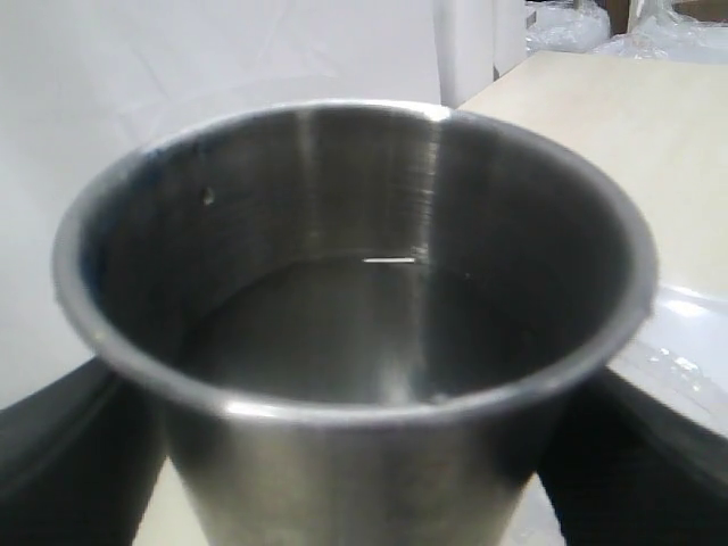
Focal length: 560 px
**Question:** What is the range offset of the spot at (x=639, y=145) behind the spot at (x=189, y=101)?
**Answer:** Roughly 14.2 cm

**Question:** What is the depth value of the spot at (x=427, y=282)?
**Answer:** Roughly 14.9 cm

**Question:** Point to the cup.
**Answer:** (x=341, y=284)

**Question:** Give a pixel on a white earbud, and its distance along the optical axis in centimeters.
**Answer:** This image doesn't seem to have a white earbud in it.

